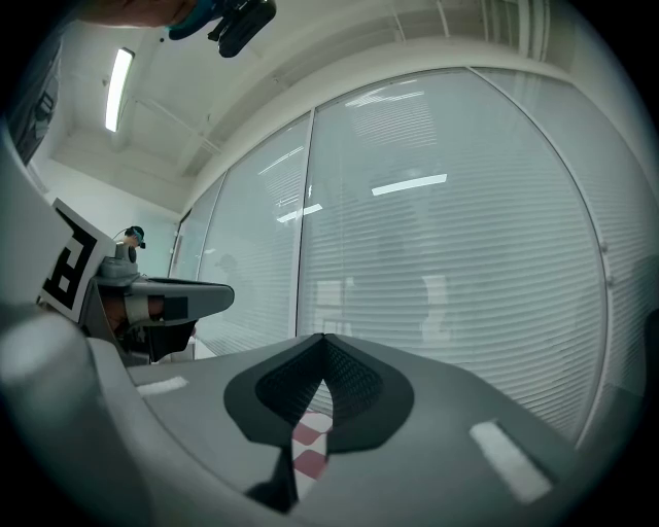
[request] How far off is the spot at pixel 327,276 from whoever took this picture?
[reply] 49.0 cm
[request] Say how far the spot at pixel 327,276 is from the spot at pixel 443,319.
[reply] 34.3 cm
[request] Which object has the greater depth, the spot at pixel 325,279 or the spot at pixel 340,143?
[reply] the spot at pixel 340,143
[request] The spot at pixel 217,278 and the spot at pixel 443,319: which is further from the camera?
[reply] the spot at pixel 217,278
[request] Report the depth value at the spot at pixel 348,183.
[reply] 53.2 cm
